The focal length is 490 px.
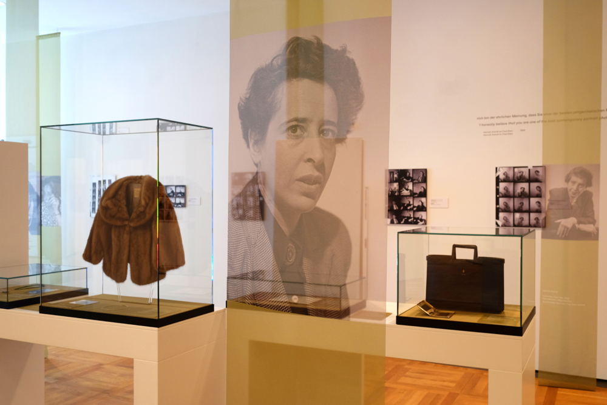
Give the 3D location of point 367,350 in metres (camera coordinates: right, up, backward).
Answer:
(0.19, -0.44, -1.46)

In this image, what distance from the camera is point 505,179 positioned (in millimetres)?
4711

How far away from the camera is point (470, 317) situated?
246 centimetres

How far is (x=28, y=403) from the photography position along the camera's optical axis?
10.3 feet

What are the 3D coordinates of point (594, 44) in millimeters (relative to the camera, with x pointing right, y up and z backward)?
(2545, 1380, -4316)

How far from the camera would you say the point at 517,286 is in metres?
2.41

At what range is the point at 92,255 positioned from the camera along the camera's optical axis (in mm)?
2395

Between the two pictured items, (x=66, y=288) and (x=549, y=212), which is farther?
(x=549, y=212)

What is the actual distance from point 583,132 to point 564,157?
0.85 ft

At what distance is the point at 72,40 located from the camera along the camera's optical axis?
7.02 meters

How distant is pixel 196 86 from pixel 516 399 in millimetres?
5193

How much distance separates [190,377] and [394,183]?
3.41 m

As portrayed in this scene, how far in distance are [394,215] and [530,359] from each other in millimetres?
2769

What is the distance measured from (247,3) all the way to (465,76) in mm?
3647

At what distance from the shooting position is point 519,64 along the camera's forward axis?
4641 mm

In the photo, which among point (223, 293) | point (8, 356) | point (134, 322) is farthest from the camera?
point (223, 293)

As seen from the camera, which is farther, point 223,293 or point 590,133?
point 223,293

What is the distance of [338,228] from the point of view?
1.49 metres

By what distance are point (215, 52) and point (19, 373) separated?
169 inches

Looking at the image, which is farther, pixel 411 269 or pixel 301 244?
pixel 411 269

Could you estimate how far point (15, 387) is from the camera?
3.04 metres

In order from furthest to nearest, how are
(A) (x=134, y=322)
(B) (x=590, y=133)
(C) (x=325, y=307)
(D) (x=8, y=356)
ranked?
(B) (x=590, y=133)
(D) (x=8, y=356)
(A) (x=134, y=322)
(C) (x=325, y=307)

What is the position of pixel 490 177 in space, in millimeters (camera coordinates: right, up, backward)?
(1818, 242, -4793)
